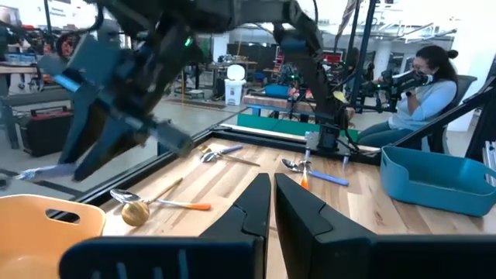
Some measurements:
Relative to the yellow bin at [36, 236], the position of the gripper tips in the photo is higher.
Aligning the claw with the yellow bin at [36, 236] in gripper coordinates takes 26cm to the left and 15cm down.
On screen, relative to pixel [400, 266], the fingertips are higher.
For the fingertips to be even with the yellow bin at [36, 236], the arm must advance 14cm.
